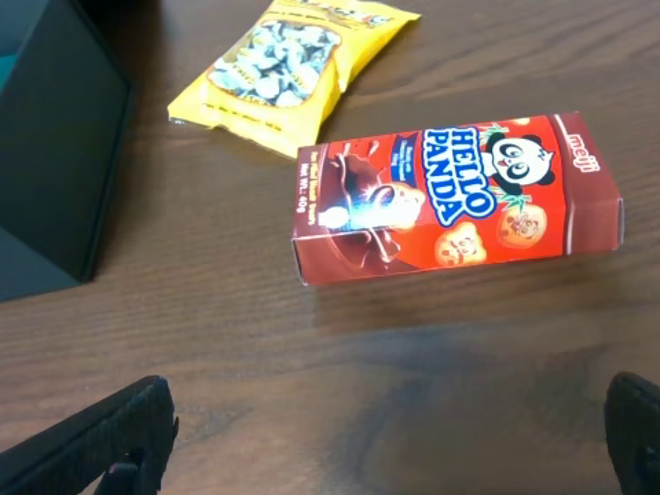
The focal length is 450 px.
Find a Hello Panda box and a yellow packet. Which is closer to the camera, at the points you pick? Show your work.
Hello Panda box: at (483, 193), depth ≈ 19.1 cm
Yellow packet: at (266, 94), depth ≈ 27.9 cm
Compare the depths: 19.1 < 27.9
Answer: Hello Panda box
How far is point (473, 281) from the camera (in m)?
0.216
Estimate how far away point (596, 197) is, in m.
0.185
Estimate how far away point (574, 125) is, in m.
0.210
